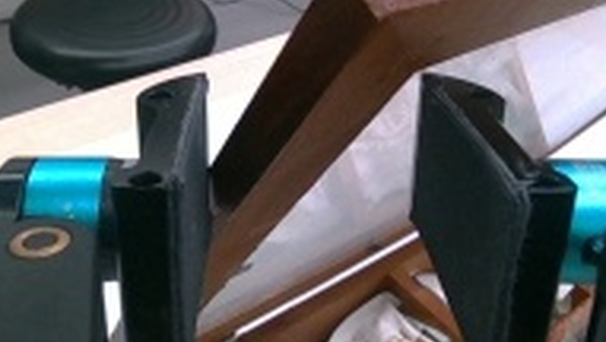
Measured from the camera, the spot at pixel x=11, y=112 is 60.8 in away.
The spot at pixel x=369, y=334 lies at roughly 10.7 in from the camera.
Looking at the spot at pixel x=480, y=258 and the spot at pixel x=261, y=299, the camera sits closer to the spot at pixel x=480, y=258.
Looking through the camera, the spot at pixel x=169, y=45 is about 38.4 in away.
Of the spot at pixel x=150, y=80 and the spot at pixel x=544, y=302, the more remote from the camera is the spot at pixel x=150, y=80.
